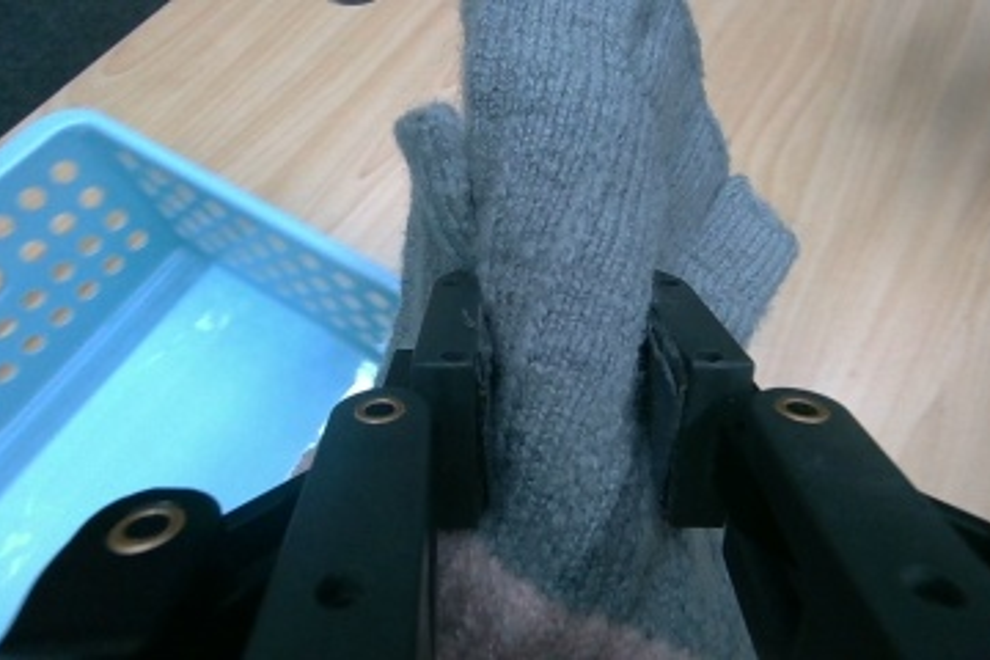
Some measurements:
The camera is 0.26 meters above the tabletop.
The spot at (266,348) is 0.00 meters above the tabletop.
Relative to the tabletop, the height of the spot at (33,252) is 0.05 meters.
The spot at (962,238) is 0.00 meters above the tabletop.
